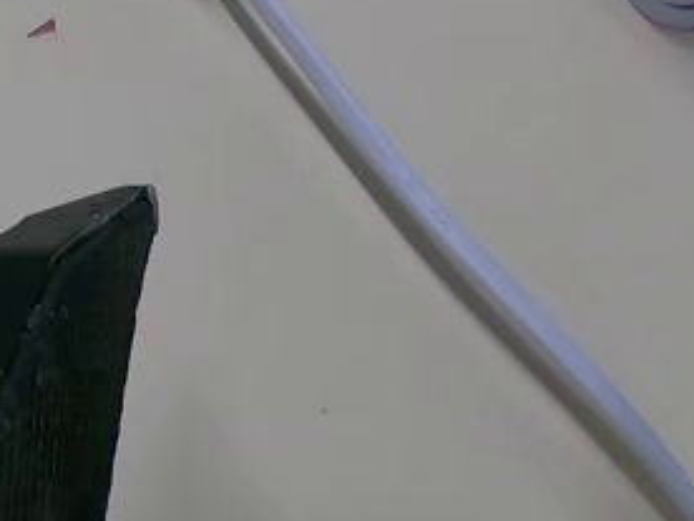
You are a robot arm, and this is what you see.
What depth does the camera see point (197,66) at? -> 209mm
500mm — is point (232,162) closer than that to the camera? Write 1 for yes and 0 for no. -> 1
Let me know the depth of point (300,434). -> 171mm
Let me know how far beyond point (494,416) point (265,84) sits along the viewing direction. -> 30mm
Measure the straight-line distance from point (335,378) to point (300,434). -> 12mm
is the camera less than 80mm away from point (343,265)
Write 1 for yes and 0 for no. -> 0
